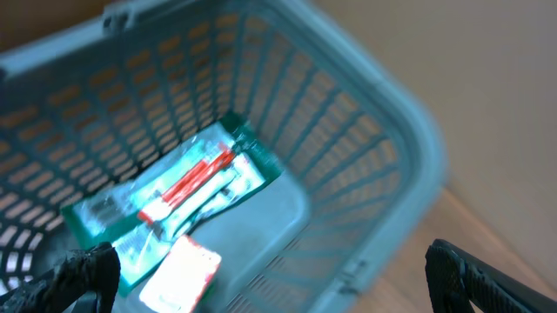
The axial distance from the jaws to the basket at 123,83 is 21 cm.
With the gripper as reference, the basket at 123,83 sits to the left.
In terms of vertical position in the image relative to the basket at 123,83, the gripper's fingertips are further down.
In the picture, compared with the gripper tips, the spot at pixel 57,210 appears higher.
